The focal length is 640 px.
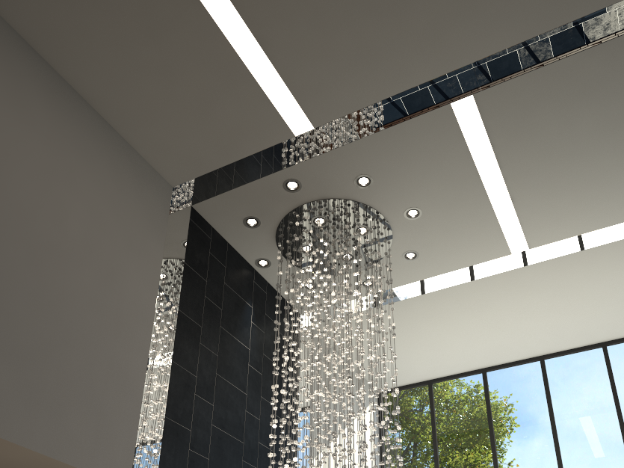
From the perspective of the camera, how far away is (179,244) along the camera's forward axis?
258 inches

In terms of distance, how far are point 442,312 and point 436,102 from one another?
3.36m

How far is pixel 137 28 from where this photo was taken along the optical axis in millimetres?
5501

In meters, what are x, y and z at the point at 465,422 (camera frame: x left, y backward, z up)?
(-2.32, -9.28, -2.77)

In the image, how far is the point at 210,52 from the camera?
564 centimetres

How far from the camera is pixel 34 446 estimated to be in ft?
13.7

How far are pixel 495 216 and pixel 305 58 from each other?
2710 mm

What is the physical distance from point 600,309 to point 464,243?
244 cm

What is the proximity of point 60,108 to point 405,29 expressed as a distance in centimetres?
284

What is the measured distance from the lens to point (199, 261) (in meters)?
6.78

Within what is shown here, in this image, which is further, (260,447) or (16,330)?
(260,447)

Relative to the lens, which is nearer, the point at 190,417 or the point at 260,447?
the point at 190,417

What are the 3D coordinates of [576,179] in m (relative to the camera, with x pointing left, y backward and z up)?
(-2.63, -6.62, 0.52)

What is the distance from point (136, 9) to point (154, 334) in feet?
8.34

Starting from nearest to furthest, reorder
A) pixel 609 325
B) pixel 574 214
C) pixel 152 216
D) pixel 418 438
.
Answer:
pixel 152 216 < pixel 574 214 < pixel 609 325 < pixel 418 438

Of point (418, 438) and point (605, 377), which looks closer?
point (605, 377)

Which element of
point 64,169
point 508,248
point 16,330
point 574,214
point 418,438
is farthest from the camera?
point 418,438

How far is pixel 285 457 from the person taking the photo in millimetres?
7039

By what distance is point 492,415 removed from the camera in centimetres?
914

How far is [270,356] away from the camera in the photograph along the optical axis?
7.48m

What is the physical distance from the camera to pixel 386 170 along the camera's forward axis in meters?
6.57

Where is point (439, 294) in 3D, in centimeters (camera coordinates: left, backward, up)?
(-162, -817, -76)

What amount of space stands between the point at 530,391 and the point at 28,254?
711 cm
